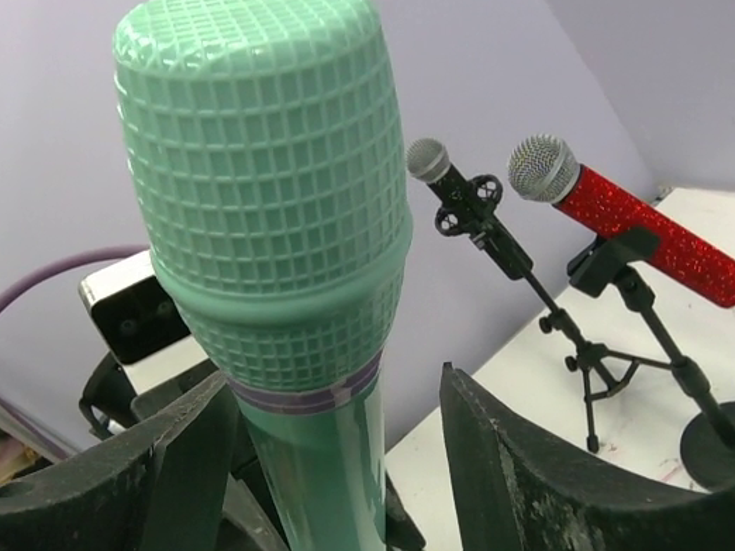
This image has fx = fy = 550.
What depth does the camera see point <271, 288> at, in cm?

7.6 cm

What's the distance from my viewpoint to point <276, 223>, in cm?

7.1 cm

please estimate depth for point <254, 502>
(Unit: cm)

19.7 cm

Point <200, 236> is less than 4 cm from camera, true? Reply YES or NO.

NO

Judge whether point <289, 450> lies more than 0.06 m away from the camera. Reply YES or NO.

YES

